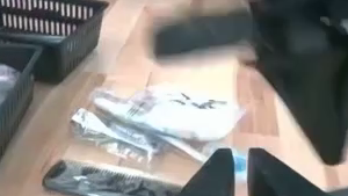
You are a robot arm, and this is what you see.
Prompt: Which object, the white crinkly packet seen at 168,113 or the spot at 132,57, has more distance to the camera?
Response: The spot at 132,57.

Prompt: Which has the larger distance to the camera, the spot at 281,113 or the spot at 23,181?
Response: The spot at 281,113.

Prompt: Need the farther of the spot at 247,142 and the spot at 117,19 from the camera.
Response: The spot at 117,19.

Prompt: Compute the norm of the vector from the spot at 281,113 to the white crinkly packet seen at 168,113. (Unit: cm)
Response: Roughly 11.2 cm.

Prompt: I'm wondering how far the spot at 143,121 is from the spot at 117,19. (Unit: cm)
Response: Roughly 24.3 cm.

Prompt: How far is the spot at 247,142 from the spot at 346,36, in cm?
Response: Roughly 15.3 cm.

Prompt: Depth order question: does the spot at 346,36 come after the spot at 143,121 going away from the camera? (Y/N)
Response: N.

